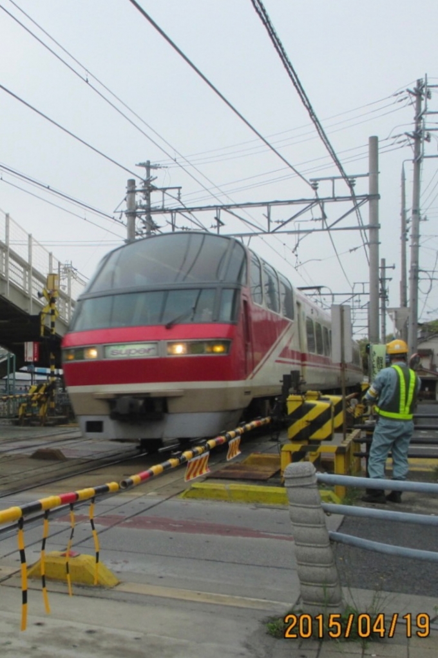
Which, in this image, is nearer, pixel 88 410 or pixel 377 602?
pixel 377 602

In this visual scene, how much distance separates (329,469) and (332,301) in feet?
112

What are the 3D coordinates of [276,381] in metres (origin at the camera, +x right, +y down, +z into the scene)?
(1.02, 0.93, 12.78)

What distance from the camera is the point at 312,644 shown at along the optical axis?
399 centimetres

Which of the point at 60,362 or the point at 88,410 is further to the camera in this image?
the point at 60,362

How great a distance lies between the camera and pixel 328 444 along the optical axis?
9047 mm

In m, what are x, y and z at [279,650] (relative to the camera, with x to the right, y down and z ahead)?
(0.33, 1.75, 3.92)

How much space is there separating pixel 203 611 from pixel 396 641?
121 centimetres

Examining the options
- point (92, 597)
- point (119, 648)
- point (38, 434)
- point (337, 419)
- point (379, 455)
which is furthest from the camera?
point (38, 434)

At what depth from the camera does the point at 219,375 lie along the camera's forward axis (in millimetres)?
9742

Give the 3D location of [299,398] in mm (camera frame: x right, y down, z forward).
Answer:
(938, 810, 8414)

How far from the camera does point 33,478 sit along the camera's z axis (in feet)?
31.1

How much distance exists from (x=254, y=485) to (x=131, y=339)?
9.48 feet

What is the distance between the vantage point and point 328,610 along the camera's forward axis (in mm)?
4180

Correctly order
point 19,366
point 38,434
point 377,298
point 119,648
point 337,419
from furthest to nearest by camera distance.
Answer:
point 19,366
point 377,298
point 38,434
point 337,419
point 119,648

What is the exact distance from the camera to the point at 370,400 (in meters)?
7.84

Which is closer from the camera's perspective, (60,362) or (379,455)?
(379,455)

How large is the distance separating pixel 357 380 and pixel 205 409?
21.6m

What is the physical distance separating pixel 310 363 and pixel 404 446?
903 centimetres

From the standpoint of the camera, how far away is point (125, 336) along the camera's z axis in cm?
996

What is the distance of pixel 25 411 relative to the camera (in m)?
20.5

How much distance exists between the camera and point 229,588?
4.99m

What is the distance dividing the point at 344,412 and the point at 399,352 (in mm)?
1480
